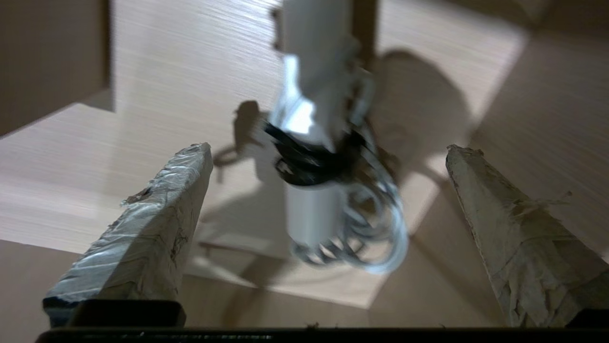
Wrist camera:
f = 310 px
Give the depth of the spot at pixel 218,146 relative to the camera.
around 8.3 in

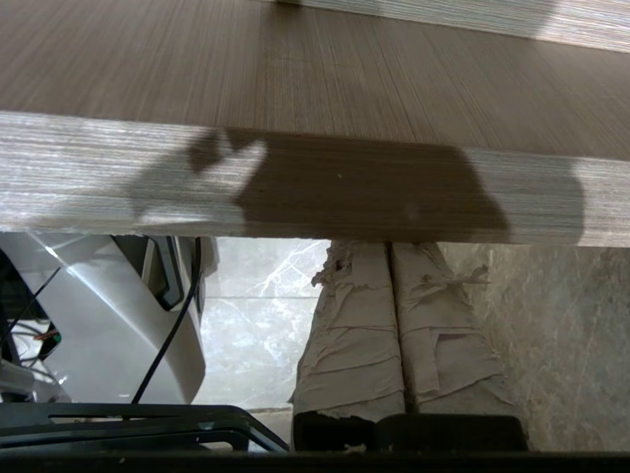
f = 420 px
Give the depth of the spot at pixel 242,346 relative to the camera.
around 42.0 in

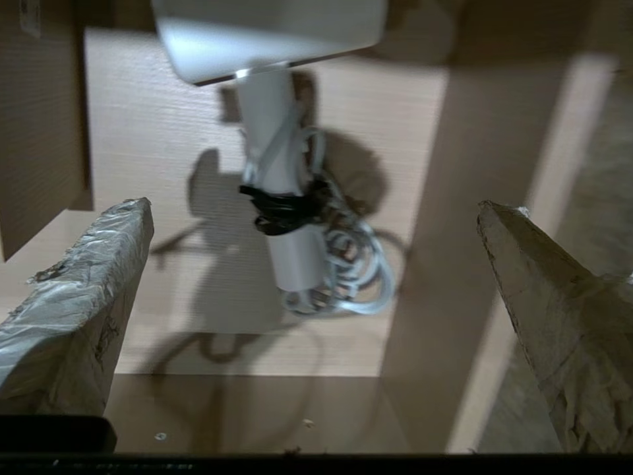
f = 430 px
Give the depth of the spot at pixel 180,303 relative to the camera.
around 12.8 in

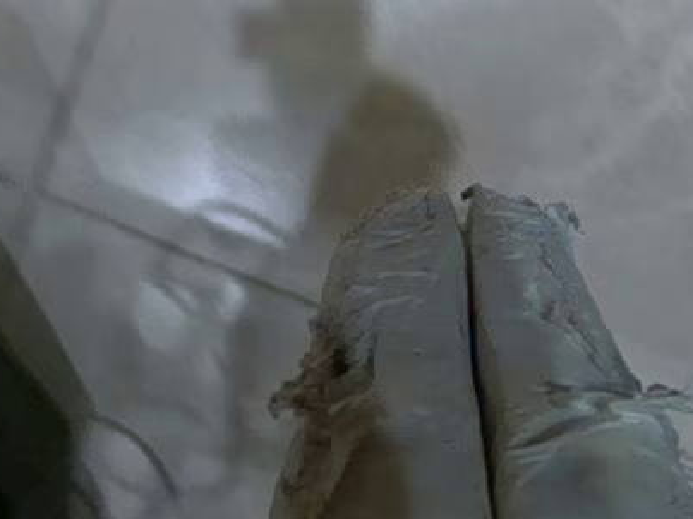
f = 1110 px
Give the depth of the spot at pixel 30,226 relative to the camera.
around 27.5 in

